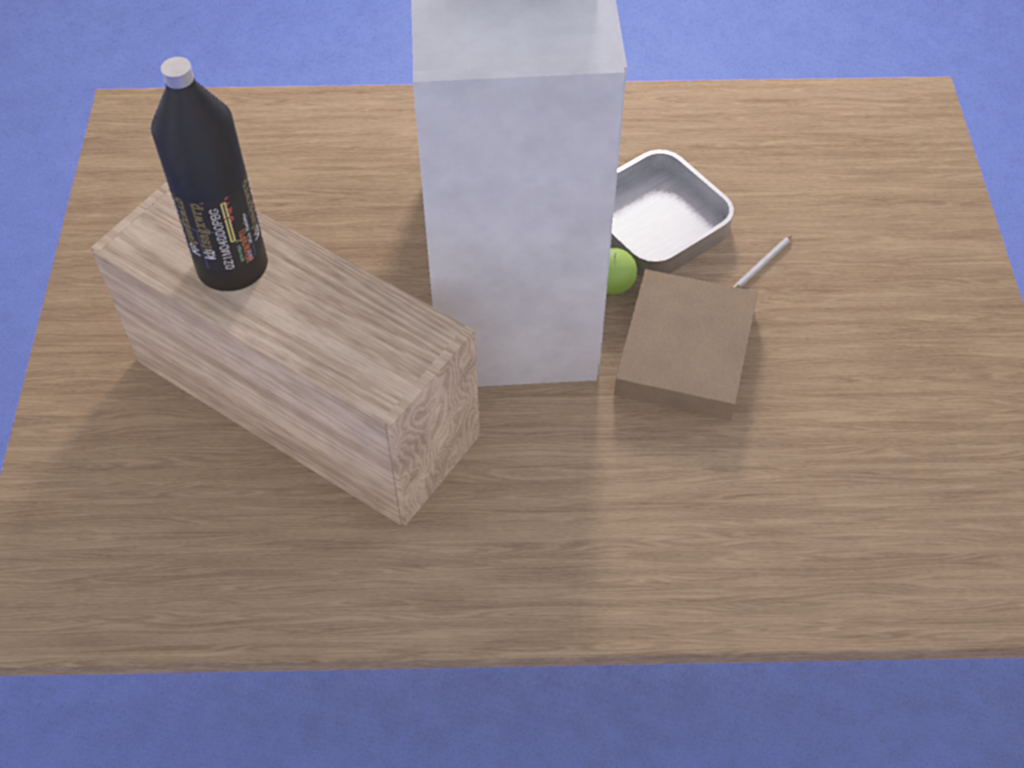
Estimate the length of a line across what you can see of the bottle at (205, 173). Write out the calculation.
Physical size ≈ 8.5 cm
Endpoints: (168, 185), (243, 162)
Apparent size = √((243 - 168)² + (185 - 162)²) = 78 px
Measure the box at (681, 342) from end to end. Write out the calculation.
Physical size ≈ 15.9 cm
Endpoints: (629, 331), (744, 356)
Apparent size = √((744 - 629)² + (356 - 331)²) = 118 px
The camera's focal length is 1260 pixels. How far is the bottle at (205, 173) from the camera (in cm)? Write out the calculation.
Distance = focal length · physical size / apparent size = 1260 · 8.5 / 78 = 137.3 cm
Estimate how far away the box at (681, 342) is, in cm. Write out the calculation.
Distance = focal length · physical size / apparent size = 1260 · 15.9 / 118 = 169.8 cm
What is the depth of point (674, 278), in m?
1.78
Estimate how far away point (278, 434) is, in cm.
163.1
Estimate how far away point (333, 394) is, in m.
1.44
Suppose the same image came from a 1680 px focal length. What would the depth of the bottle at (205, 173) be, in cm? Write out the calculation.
Distance = focal length · physical size / apparent size = 1680 · 8.5 / 78 = 183.1 cm
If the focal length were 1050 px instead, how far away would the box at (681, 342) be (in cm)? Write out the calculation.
Distance = focal length · physical size / apparent size = 1050 · 15.9 / 118 = 141.5 cm
